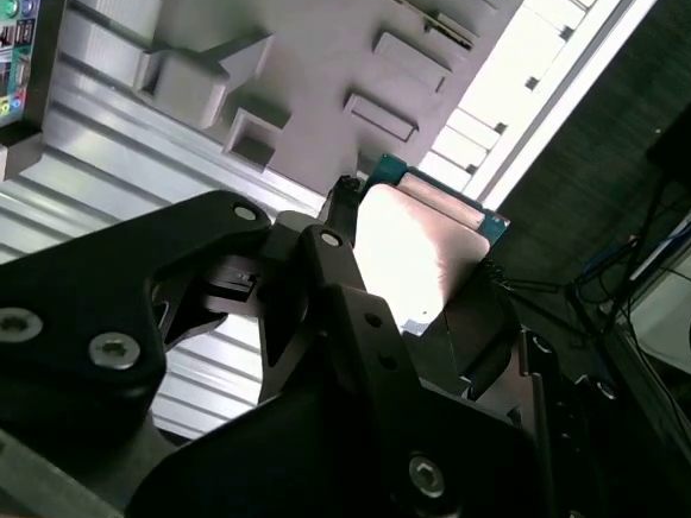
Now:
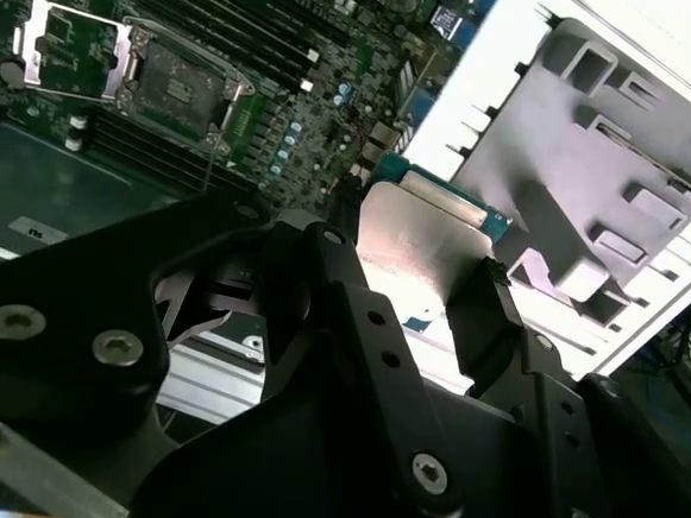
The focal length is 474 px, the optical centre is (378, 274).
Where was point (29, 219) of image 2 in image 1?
out of view
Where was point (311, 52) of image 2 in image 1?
out of view
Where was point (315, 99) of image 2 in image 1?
out of view
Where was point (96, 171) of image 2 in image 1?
out of view
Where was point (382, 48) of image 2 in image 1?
out of view
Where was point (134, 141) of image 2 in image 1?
out of view
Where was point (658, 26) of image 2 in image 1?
out of view
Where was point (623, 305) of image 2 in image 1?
hidden
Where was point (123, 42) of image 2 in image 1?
out of view
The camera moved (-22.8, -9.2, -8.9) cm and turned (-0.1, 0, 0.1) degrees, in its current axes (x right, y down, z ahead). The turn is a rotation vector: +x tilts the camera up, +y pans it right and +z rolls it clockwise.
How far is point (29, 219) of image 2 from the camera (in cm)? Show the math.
Same point in image 1: out of view, so can't triangulate
Depth by eye ≈ 31.5 cm
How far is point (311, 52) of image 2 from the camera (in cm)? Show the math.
Same point in image 1: out of view, so can't triangulate
Depth by eye ≈ 33.4 cm
